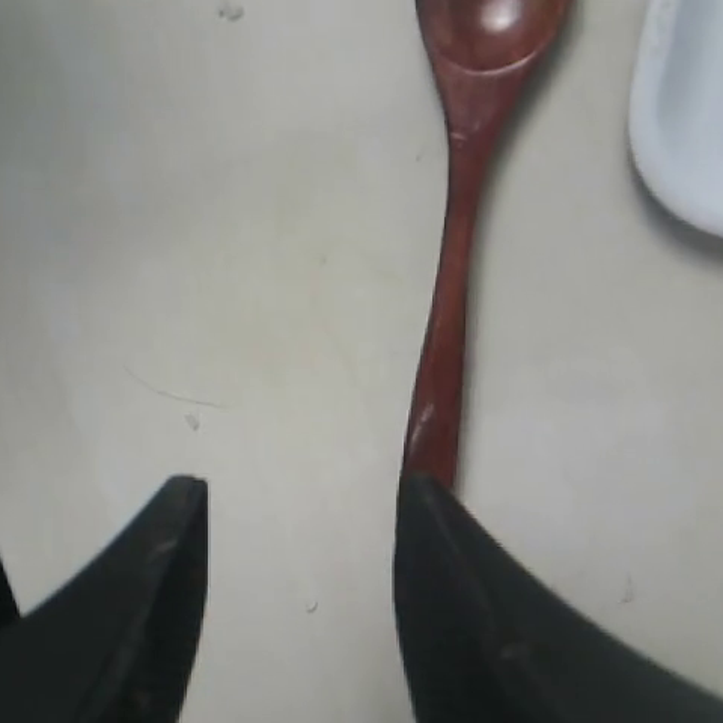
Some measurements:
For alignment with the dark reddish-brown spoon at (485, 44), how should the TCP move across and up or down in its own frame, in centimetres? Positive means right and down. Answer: [4.6, -7.4]
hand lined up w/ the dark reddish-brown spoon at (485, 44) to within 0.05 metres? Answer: no
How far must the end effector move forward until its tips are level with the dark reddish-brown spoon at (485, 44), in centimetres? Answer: 9.8
